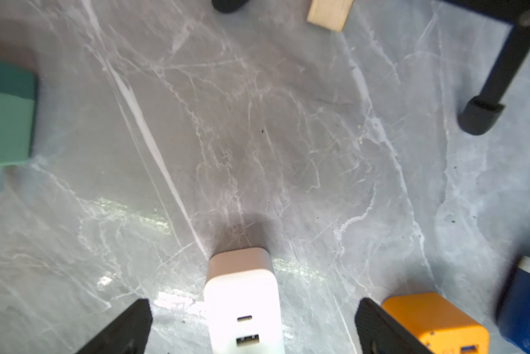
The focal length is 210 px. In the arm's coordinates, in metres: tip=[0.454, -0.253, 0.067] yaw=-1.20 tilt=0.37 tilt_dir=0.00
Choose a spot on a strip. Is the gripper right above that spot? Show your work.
Strip: at (240, 291)
Going straight down, the gripper lands at: (250, 285)
Error right in the image ≈ -0.006 m
Error up in the image ≈ -0.003 m
Image right, in the arm's axes = (cos(yaw), sin(yaw)) = (cos(-1.20), sin(-1.20)) = (0.362, -0.932)
Image up, in the arm's axes = (-sin(yaw), cos(yaw)) = (0.932, 0.362)
Move = error right * image right + error up * image up = -0.006 * (0.362, -0.932) + (-0.003) * (0.932, 0.362) = (-0.005, 0.005) m
Goal = tip + move = (0.454, -0.253) + (-0.005, 0.005) = (0.449, -0.248) m
Length of the move = sqrt((-0.005)^2 + 0.005^2) = 0.007 m
Lined up (within 0.02 m)? 0.007 < 0.02, so yes
